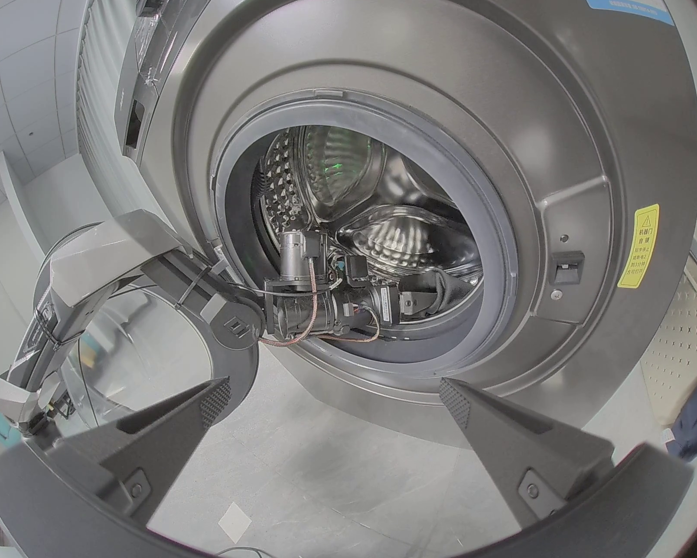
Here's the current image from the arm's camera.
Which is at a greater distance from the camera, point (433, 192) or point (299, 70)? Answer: Given point (433, 192) and point (299, 70), the farther one from the lens is point (433, 192).
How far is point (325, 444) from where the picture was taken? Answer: Point (325, 444) has a depth from the camera of 0.508 meters.
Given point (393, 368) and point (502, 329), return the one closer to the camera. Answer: The nearer to the camera, of point (393, 368) and point (502, 329), is point (502, 329).
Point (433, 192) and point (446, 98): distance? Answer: Measured point to point, point (433, 192) and point (446, 98) are 0.329 meters apart.
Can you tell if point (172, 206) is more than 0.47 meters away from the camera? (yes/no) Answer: No.
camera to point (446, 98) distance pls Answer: Measured from the camera, point (446, 98) is 0.088 meters away.
